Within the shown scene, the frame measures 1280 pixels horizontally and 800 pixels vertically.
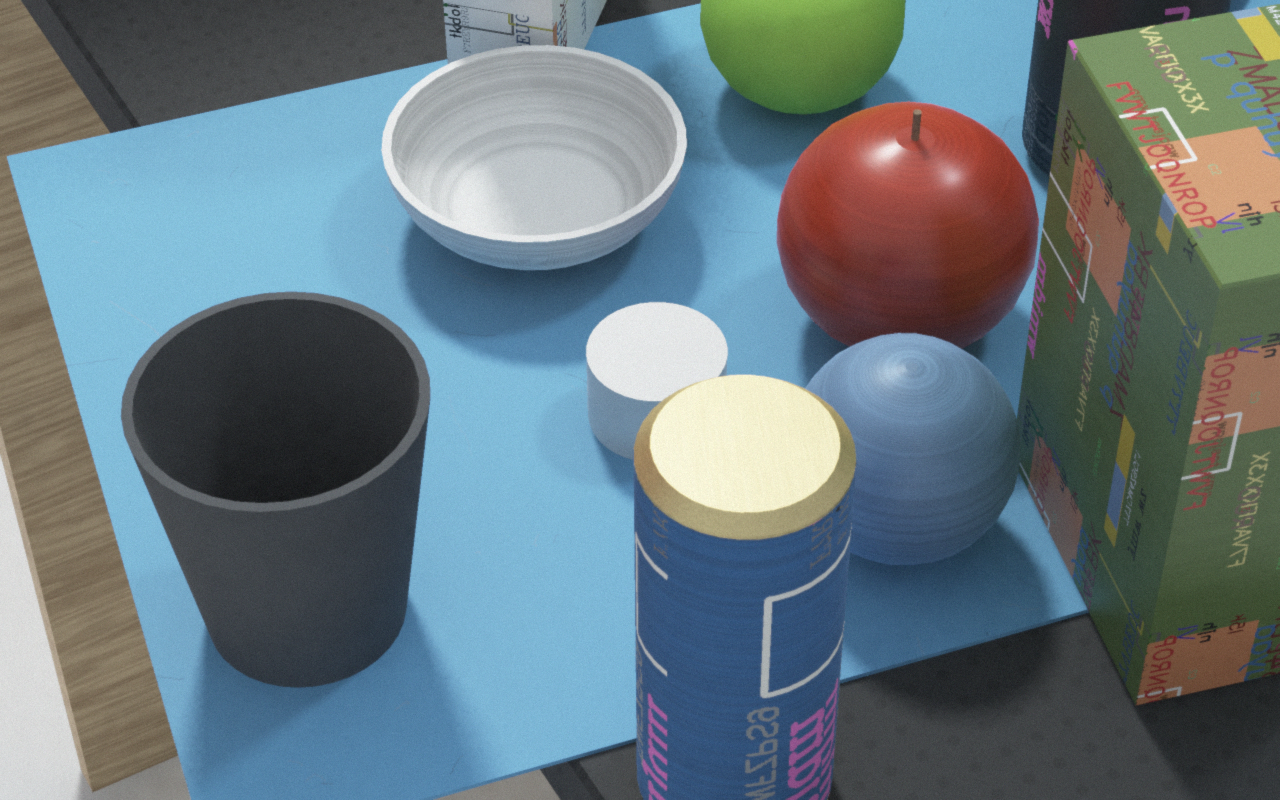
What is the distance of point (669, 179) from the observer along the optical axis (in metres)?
0.859

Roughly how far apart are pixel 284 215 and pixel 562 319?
10.7 centimetres

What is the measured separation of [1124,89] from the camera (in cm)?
68.7

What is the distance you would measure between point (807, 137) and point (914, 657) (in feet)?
0.754

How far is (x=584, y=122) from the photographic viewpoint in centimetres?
91.1

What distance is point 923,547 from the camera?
0.755m

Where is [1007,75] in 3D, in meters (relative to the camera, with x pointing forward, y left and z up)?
(0.946, -0.129, 0.114)

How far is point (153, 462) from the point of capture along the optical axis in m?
0.725

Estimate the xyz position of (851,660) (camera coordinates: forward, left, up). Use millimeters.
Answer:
(762, -60, -74)

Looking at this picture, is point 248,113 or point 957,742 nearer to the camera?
point 957,742

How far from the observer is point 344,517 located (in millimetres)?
697

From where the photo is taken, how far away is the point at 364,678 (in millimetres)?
758

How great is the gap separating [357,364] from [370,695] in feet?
0.305

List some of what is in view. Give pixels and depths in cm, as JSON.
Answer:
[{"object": "bowl", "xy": [534, 155], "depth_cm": 91.1}, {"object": "cap", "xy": [646, 365], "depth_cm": 80.7}]

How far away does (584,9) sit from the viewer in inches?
37.23

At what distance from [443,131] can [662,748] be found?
11.22 inches

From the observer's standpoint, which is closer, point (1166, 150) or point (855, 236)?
point (1166, 150)

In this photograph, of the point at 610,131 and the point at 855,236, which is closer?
the point at 855,236
